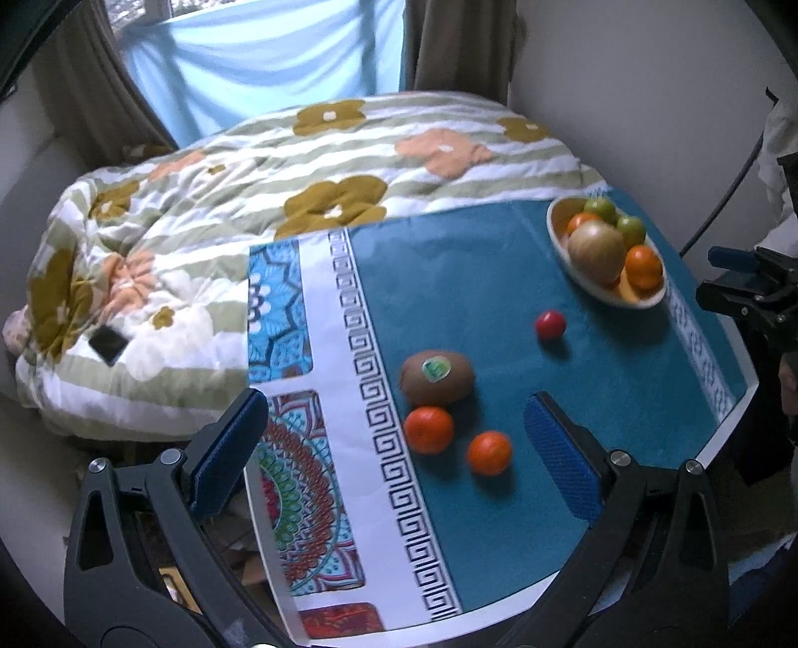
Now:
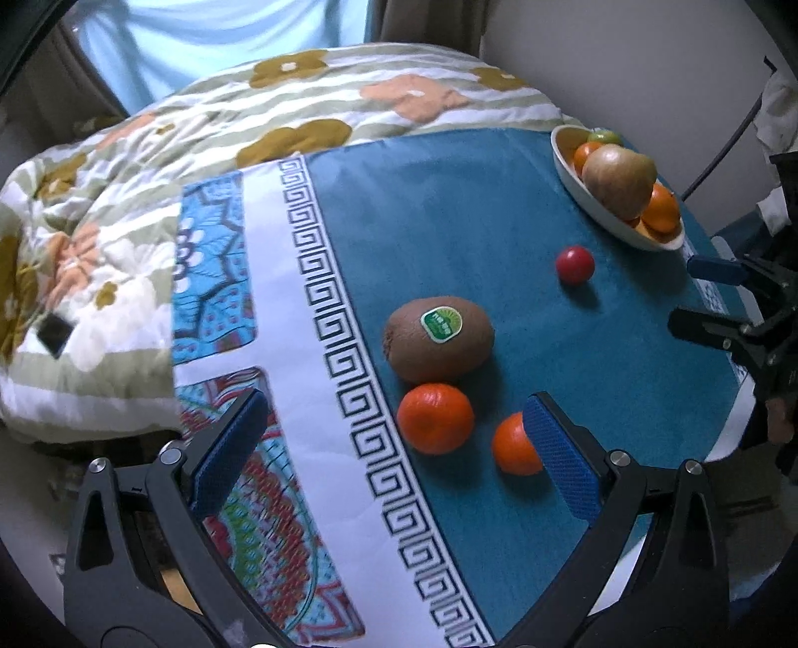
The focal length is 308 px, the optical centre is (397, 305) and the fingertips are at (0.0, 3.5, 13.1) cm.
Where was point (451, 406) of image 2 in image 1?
[439, 422]
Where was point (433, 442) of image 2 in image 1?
[426, 446]
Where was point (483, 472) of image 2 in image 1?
[459, 470]
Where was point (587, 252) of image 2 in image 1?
[561, 315]
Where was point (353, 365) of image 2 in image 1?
[378, 392]
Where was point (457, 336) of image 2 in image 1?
[445, 378]
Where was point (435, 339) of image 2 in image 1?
[430, 379]
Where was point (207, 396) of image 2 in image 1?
[274, 407]
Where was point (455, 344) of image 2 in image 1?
[443, 383]
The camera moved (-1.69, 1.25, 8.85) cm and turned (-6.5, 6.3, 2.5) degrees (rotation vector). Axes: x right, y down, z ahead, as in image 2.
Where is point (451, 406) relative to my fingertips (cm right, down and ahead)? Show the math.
Match in image 1: (439, 422)
Lens distortion: small
Corrected for the turn = (439, 422) rotated by (6.5, -6.3, -2.5) degrees = (408, 381)
Parallax in x = 408 − 451 = -43 px
Pixels from centre = 408 − 397 = 11 px
Depth = (focal length × move right − pixels from centre × move ahead) / parallax = (308 × (-1.69) − 11 × 8.85) / (-43) = (-520.52 − 97.35) / (-43) = -617.87 / (-43) = 14.4 cm
Right of the camera ≈ 2.7 cm
Down from the camera ≈ 5.0 cm
From the fingertips = (right, down, depth) − fingertips = (2.7, 5.0, 14.4) − (0.0, 3.5, 13.1) = (2.7, 1.5, 1.3) cm
Between the fingers? maybe
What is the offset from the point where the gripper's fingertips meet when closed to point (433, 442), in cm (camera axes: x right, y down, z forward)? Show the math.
Match in image 1: (426, 446)
Lens distortion: too large to triangulate
Depth ≈ 13.9 cm
Right of the camera ≈ 1.8 cm
Down from the camera ≈ 6.7 cm
From the fingertips = (right, down, depth) − fingertips = (1.8, 6.7, 13.9) − (0.0, 3.5, 13.1) = (1.8, 3.2, 0.8) cm
Between the fingers? no
